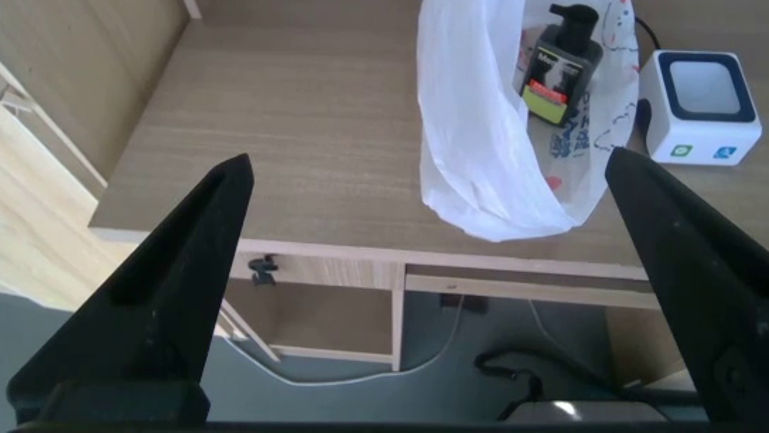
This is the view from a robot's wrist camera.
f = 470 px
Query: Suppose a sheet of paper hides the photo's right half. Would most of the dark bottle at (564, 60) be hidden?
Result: yes
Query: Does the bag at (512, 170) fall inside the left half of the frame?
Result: no
